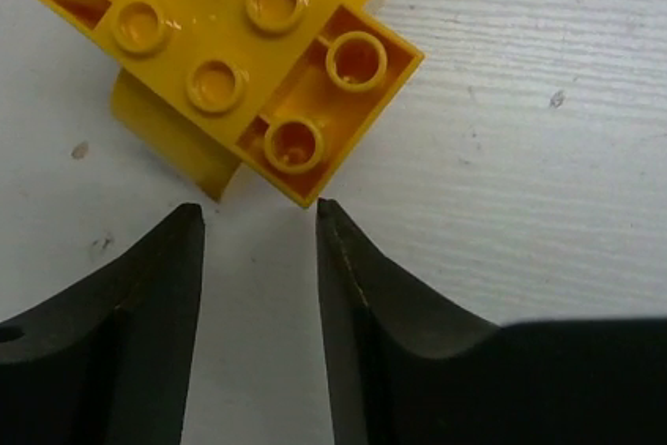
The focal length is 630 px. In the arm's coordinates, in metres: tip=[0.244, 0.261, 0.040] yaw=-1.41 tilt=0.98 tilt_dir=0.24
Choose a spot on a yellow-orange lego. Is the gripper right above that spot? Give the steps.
Yellow-orange lego: pixel (257, 63)
Spot straight below the gripper: (270, 213)
Gap right in the image ≈ 0.008 m (measured in the arm's xy plane; from this camera angle, the point appears left of the landing spot)
Gap up in the image ≈ 0.026 m
Image right, in the arm's axes = (cos(yaw), sin(yaw)) = (cos(-1.41), sin(-1.41)) = (0.160, -0.987)
Image up, in the arm's axes = (-sin(yaw), cos(yaw)) = (0.987, 0.160)
Move = gap right * image right + gap up * image up = 0.008 * (0.160, -0.987) + 0.026 * (0.987, 0.160) = (0.027, -0.004) m
New position = tip + move = (0.244, 0.261) + (0.027, -0.004) = (0.271, 0.257) m
Distance to move = sqrt(0.027^2 + (-0.004)^2) = 0.027 m
Lined up (within 0.02 m)? 0.027 >= 0.02, so no
